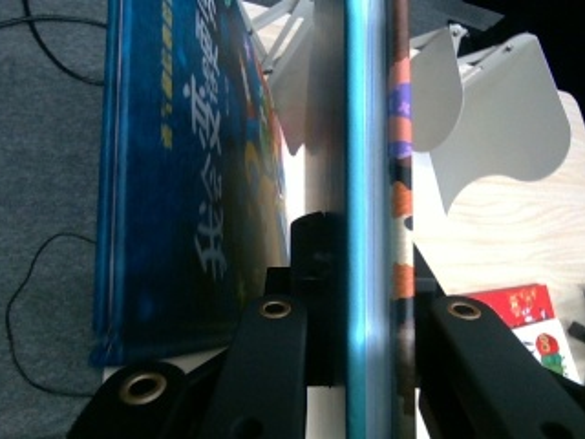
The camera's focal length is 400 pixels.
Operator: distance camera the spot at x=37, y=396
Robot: ~79 centimeters
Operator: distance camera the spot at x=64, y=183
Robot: ~91 centimeters
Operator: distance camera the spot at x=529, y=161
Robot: ~39 centimeters
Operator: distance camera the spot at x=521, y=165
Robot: ~40 centimeters
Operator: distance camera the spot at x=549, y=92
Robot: ~37 centimeters
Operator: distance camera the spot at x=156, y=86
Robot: ~12 centimeters
